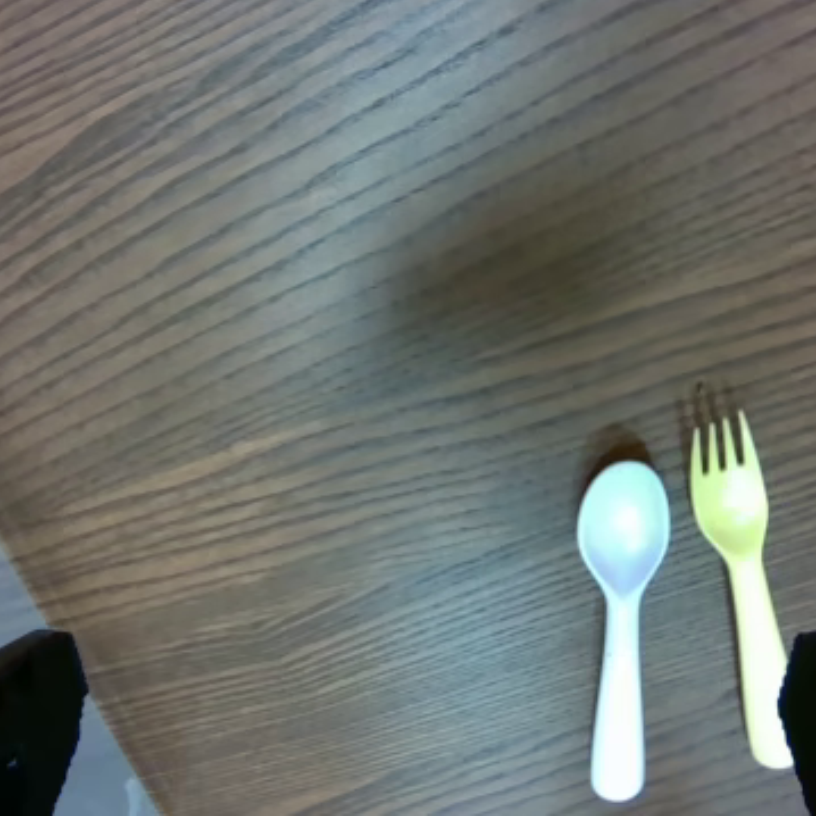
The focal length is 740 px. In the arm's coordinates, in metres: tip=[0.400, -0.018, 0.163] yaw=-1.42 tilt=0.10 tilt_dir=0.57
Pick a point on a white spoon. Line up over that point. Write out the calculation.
White spoon: pixel (623, 612)
Where the gripper would land: (443, 341)
Gap right in the image ≈ 0.069 m
Gap up in the image ≈ -0.099 m
Image right, in the arm's axes = (cos(yaw), sin(yaw)) = (cos(-1.42), sin(-1.42)) = (0.150, -0.989)
Image up, in the arm's axes = (-sin(yaw), cos(yaw)) = (0.989, 0.150)
Move = gap right × image right + gap up × image up = 0.069 × (0.150, -0.989) + (-0.099) × (0.989, 0.150) = (-0.088, -0.083) m
Target = tip + move = (0.400, -0.018) + (-0.088, -0.083) = (0.312, -0.101) m
Length of the move = √((-0.088)² + (-0.083)²) = 0.121 m
Lined up already (within 0.02 m)? 0.121 ≥ 0.02, so no
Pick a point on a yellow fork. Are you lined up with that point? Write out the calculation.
Yellow fork: pixel (735, 564)
Where the gripper would land: (443, 341)
Gap right in the image ≈ 0.107 m
Gap up in the image ≈ -0.079 m
Image right, in the arm's axes = (cos(yaw), sin(yaw)) = (cos(-1.42), sin(-1.42)) = (0.150, -0.989)
Image up, in the arm's axes = (-sin(yaw), cos(yaw)) = (0.989, 0.150)
Move = gap right × image right + gap up × image up = 0.107 × (0.150, -0.989) + (-0.079) × (0.989, 0.150) = (-0.062, -0.118) m
Target = tip + move = (0.400, -0.018) + (-0.062, -0.118) = (0.338, -0.136) m
Length of the move = √((-0.062)² + (-0.118)²) = 0.133 m
Lined up (within 0.02 m)? 0.133 ≥ 0.02, so no
